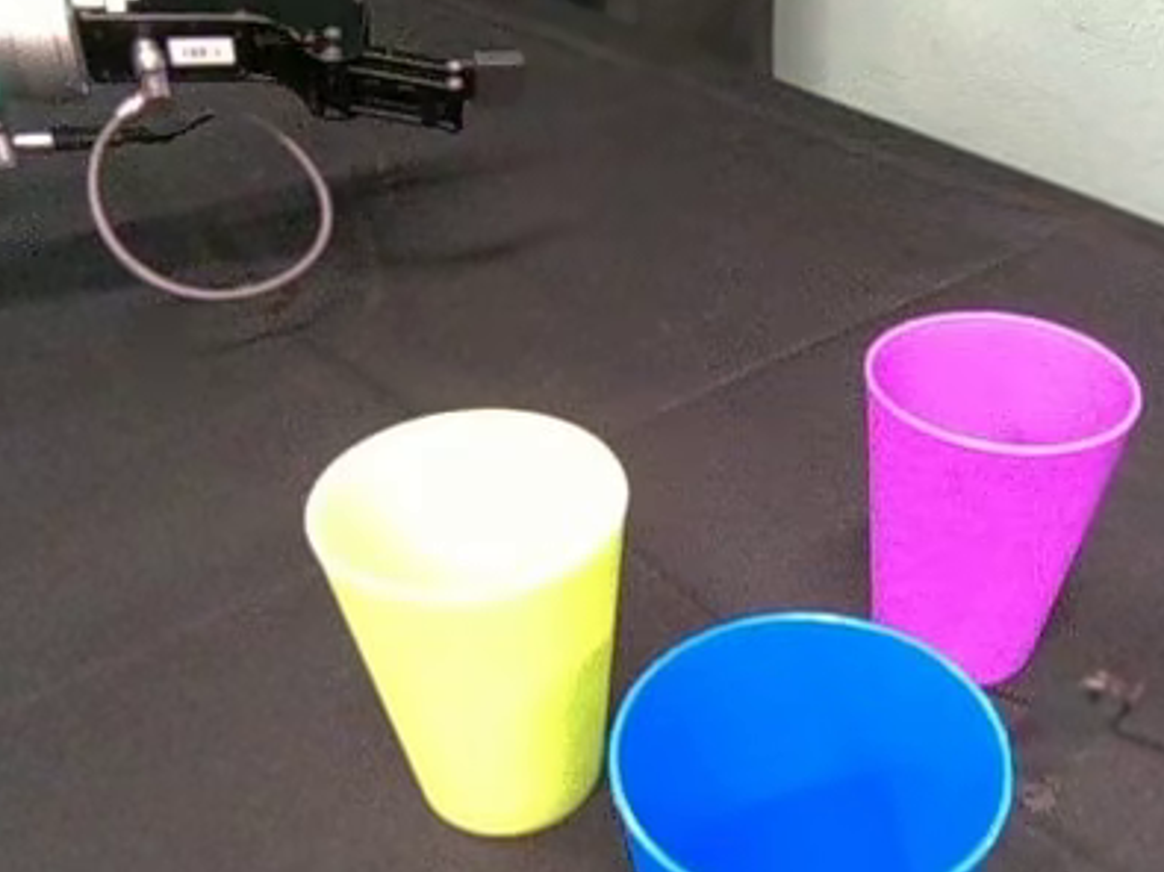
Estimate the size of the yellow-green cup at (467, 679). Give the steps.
Actual span ≈ 9.5 cm
Edge pixels: (467, 410), (467, 829)
Span in the image = 829 - 410 = 419 px
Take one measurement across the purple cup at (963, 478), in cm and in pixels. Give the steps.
Actual span ≈ 5.5 cm
Edge pixels: (870, 437), (1085, 532)
Span in the image = √((1085 - 870)² + (532 - 437)²) = 235 px
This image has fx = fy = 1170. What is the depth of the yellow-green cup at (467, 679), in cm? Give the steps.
Distance = focal length × actual span / span in the image = 1170 × 9.5 / 419 = 26.5 cm
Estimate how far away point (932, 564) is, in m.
0.277
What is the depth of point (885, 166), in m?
0.584
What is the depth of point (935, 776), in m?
0.208
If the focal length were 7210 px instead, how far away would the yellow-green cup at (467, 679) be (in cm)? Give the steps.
Distance = focal length × actual span / span in the image = 7210 × 9.5 / 419 = 163.5 cm
